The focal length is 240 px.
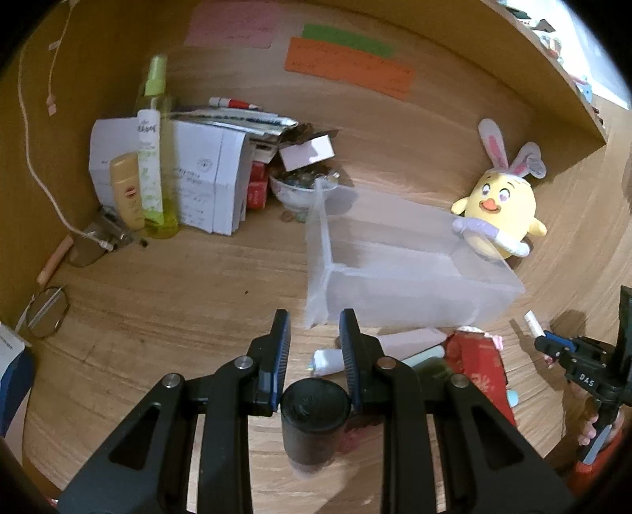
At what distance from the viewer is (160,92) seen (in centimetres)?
16.4

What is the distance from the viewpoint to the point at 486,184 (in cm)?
36.9

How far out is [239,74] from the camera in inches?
11.45

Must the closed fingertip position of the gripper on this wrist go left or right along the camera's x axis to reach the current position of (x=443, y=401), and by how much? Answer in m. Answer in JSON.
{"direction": "right", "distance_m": 0.042}

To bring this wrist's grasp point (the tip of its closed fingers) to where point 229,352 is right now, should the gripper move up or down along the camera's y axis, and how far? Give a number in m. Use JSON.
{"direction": "down", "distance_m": 0.044}

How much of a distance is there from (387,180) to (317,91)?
0.681ft

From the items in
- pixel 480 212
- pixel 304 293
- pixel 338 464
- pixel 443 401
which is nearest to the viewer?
pixel 443 401

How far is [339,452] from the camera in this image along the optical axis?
130 mm

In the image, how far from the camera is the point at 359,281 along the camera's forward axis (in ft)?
0.592

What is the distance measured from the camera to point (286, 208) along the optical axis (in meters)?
0.373

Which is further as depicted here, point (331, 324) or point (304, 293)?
point (304, 293)

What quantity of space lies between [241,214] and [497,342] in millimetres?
375

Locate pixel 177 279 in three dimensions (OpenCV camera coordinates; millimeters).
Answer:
(-144, 24, 223)

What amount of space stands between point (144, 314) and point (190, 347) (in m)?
0.060

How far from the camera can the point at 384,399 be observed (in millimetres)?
65

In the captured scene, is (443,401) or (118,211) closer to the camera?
(443,401)

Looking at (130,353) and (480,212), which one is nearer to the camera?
(130,353)

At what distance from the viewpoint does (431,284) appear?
7.50 inches

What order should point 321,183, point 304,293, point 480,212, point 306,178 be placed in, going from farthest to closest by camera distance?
point 480,212, point 306,178, point 321,183, point 304,293

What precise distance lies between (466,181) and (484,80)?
229 mm

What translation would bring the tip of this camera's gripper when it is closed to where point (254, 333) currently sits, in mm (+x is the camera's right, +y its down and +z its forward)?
(-53, 32, 70)

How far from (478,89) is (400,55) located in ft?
0.566

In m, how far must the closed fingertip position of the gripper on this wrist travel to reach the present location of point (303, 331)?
0.090

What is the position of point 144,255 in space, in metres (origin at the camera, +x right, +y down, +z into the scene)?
(-0.201, -0.001, 0.233)

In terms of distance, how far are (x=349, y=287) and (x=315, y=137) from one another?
0.232m

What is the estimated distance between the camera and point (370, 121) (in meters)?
0.359

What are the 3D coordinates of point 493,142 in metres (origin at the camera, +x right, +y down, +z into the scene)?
(0.349, -0.224, 0.345)
